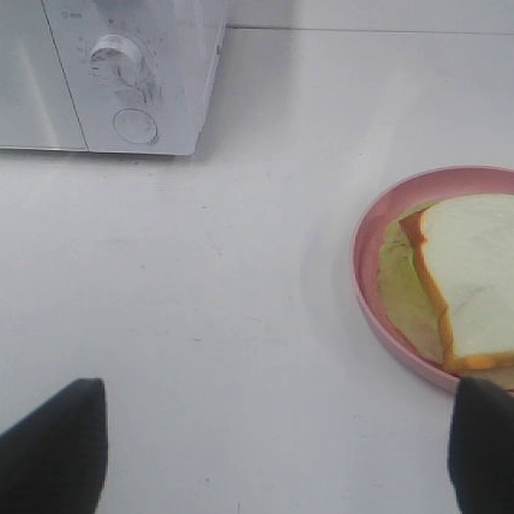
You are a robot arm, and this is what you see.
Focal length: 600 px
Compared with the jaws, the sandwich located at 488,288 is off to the right.
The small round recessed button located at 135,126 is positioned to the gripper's left.
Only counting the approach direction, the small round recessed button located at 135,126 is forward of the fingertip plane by 41cm.
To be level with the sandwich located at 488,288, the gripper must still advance 25cm.
